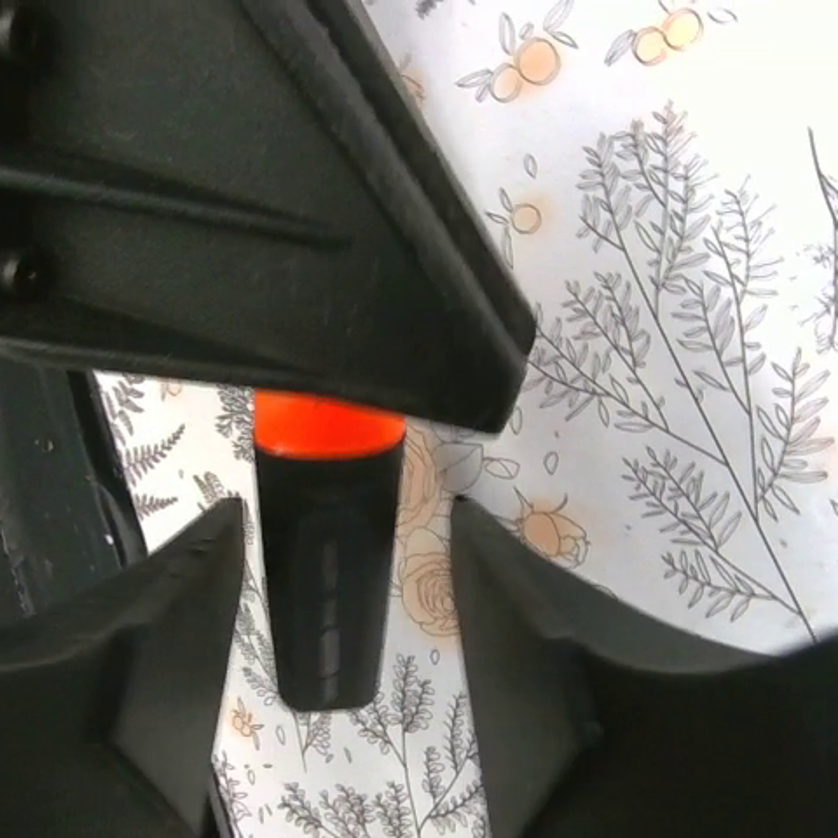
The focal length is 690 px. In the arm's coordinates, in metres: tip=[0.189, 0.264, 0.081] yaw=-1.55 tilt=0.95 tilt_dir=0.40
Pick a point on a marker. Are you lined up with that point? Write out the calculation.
Marker: at (327, 454)
Spot straight below the gripper: (346, 514)
Offset right in the picture ≈ 0.012 m, after correcting for the viewing angle (in raw pixels, the point is left of the landing spot)
Offset up in the picture ≈ 0.015 m
Picture right, in the arm's axes = (cos(yaw), sin(yaw)) = (cos(-1.55), sin(-1.55)) = (0.021, -1.000)
Picture up, in the arm's axes = (-sin(yaw), cos(yaw)) = (1.000, 0.021)
Move = offset right × picture right + offset up × picture up = 0.012 × (0.021, -1.000) + 0.015 × (1.000, 0.021) = (0.015, -0.012) m
Goal = tip + move = (0.189, 0.264) + (0.015, -0.012) = (0.204, 0.252) m
Distance to move = √(0.015² + (-0.012)²) = 0.019 m
Lined up (within 0.02 m)? 0.019 < 0.02, so yes
